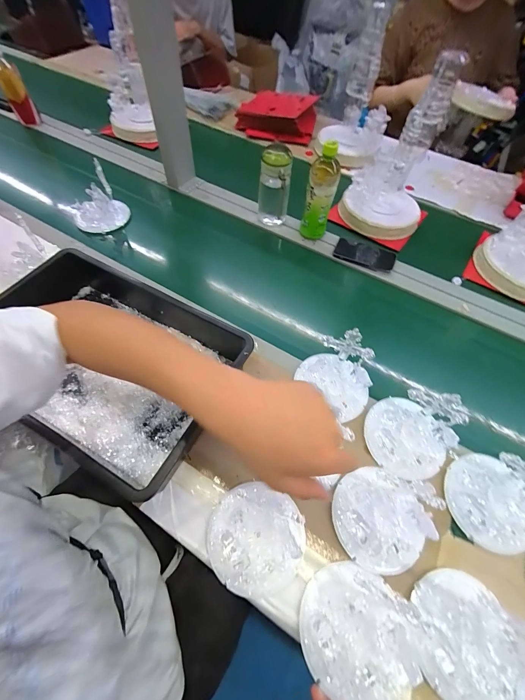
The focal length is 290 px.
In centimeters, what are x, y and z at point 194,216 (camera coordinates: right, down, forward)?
(-17.7, -34.6, 76.0)

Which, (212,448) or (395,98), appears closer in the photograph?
(212,448)

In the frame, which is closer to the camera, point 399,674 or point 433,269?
point 399,674

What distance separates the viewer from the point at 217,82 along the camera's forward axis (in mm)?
1109

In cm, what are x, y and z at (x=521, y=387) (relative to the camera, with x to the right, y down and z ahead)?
(55.0, 7.9, 62.3)

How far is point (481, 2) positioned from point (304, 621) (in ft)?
5.54

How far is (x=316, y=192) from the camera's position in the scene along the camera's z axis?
639mm

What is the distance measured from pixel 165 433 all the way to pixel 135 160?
896 millimetres

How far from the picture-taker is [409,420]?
48.5 cm

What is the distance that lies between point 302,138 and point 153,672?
132.9cm

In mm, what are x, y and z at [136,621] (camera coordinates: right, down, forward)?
(-165, 356, 384)

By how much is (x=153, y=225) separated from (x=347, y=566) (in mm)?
832

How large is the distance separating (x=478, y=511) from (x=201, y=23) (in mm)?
1910

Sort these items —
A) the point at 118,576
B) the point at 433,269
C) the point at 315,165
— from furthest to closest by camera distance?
the point at 433,269
the point at 315,165
the point at 118,576

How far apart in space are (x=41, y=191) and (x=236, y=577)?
4.539 ft

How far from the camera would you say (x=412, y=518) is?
1.286ft

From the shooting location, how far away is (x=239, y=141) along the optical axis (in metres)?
1.11

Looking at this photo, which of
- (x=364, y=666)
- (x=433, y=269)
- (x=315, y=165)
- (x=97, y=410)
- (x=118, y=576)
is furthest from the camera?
(x=433, y=269)

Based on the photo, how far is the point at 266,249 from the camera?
742 millimetres

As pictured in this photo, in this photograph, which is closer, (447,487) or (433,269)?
(447,487)

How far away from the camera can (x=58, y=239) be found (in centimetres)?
70.3

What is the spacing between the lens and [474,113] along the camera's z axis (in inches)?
38.57

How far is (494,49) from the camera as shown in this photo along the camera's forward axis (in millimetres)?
1030
